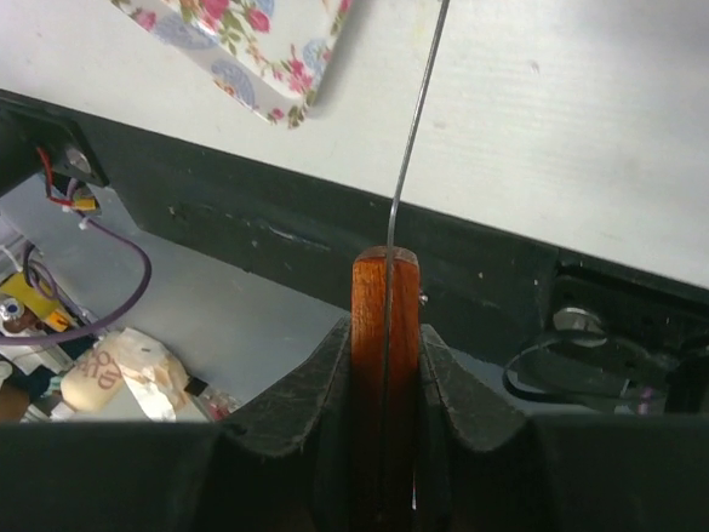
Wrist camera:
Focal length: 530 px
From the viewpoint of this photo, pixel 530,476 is 3.3cm away.
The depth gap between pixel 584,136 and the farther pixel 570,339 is 8.6cm.
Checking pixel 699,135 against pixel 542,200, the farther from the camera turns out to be pixel 542,200.
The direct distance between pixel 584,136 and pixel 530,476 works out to 21.1cm.
